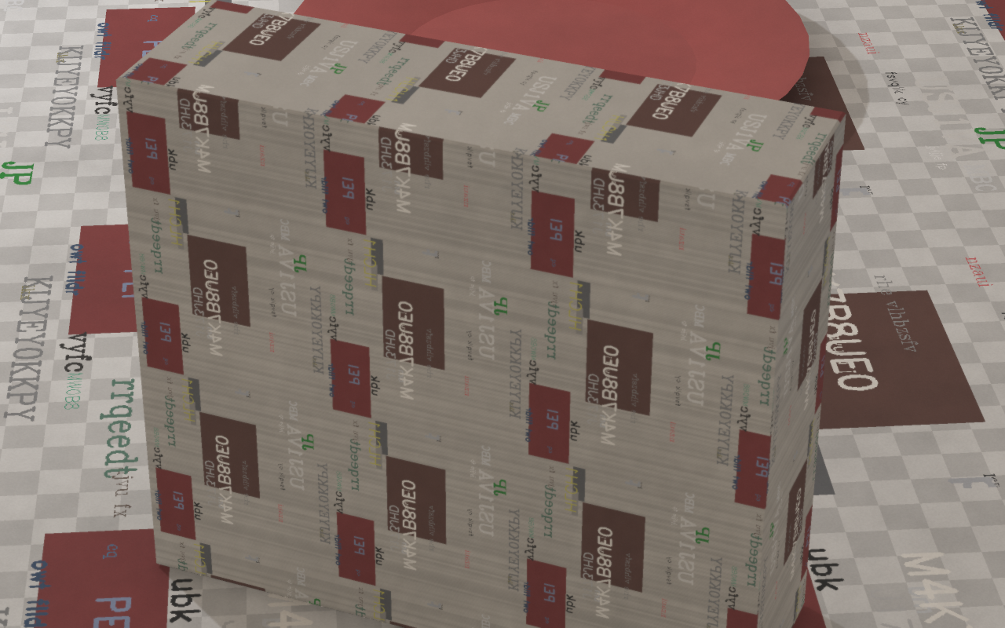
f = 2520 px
Operator: Determine the distance from the spot at pixel [759, 325] to the spot at pixel [564, 324]. Answer in m. Reply in plain English.
Robot: Straight-line distance, the spot at pixel [759, 325] to the spot at pixel [564, 324]: 0.059 meters.
Operator: Measure the straight-line distance from the spot at pixel [506, 94] to the box at [476, 327]. Answer in m. Answer in a sentence.
Robot: The distance from the spot at pixel [506, 94] to the box at [476, 327] is 0.069 meters.
Operator: Find the depth of the box at [476, 327]. Answer in m. Answer in a sentence.
Robot: Looking through the camera, the box at [476, 327] is about 0.740 meters away.
Operator: depth of the spot at pixel [510, 248]
Answer in m. Answer in a sentence.
Robot: The scene depth at the spot at pixel [510, 248] is 0.721 meters.
